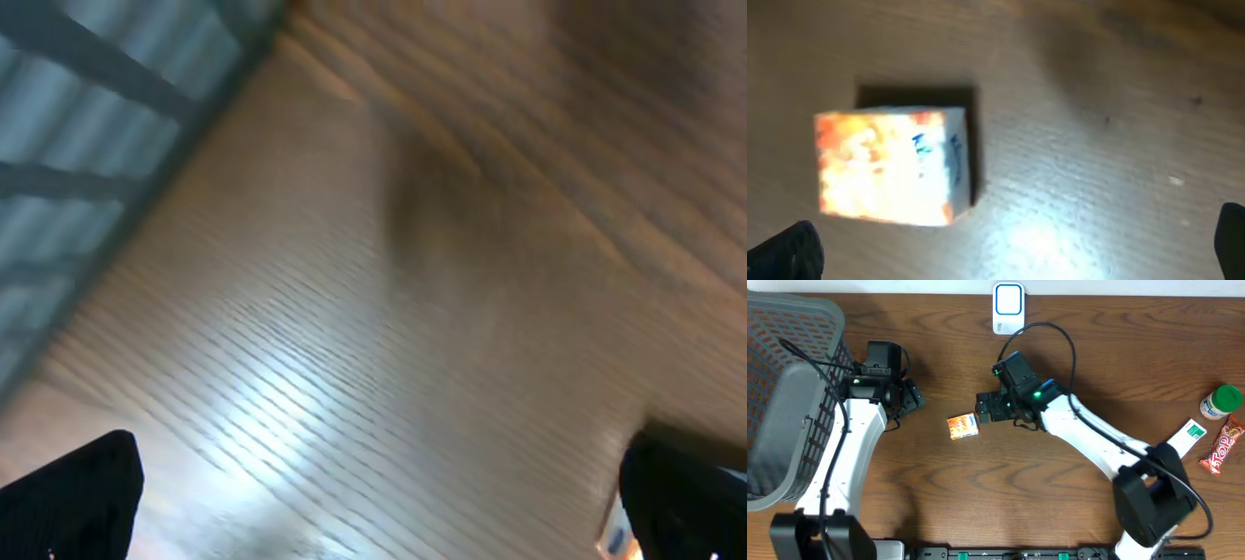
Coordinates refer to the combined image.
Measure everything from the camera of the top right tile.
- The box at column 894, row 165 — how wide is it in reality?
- 2.9 inches
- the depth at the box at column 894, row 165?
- 6.9 inches
